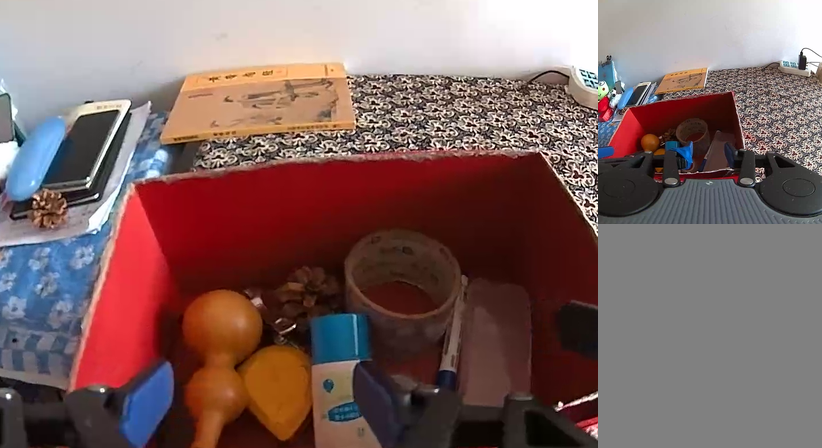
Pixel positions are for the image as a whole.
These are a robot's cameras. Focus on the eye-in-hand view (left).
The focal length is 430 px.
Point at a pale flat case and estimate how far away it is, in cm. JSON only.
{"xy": [495, 336], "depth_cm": 28.4}
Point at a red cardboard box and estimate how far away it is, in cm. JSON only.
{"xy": [233, 209], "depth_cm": 29.3}
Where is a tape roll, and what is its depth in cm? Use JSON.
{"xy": [401, 277], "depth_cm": 34.0}
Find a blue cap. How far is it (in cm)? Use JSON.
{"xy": [339, 337], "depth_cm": 26.3}
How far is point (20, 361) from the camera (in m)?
0.36
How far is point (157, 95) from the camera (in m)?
0.66
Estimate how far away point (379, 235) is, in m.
0.31
